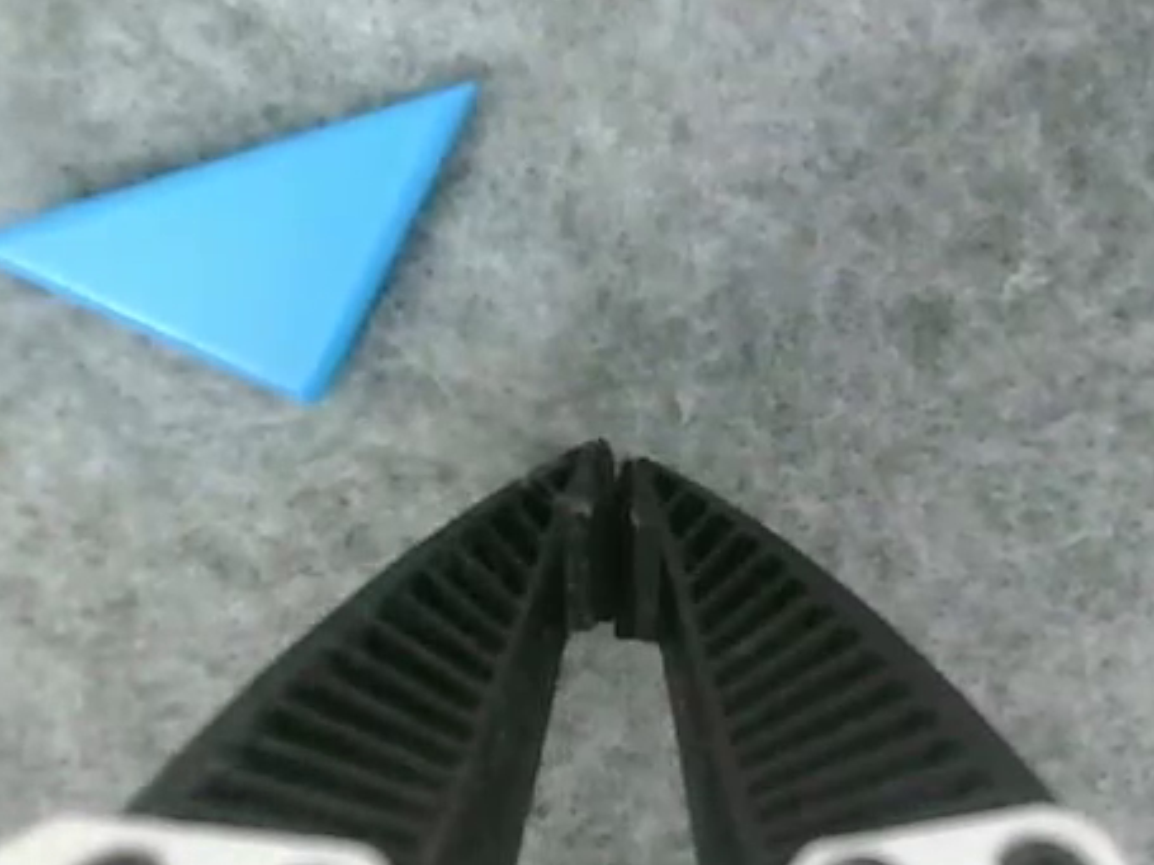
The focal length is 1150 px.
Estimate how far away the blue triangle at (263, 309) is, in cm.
10.8
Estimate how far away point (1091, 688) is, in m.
0.131
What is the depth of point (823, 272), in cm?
12.1
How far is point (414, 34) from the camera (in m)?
0.114
